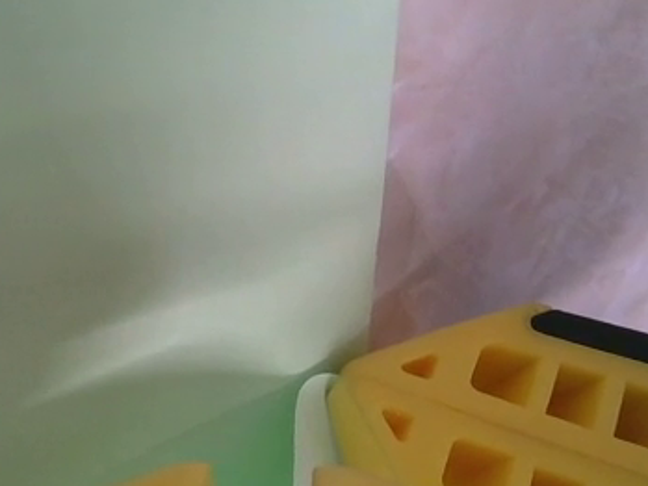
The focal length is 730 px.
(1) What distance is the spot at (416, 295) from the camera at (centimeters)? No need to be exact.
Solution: 15
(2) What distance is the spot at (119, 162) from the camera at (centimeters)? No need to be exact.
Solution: 9
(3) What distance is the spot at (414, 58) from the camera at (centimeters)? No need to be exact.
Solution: 12
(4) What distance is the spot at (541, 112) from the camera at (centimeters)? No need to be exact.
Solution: 16
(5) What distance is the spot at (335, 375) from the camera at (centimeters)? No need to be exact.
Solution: 13
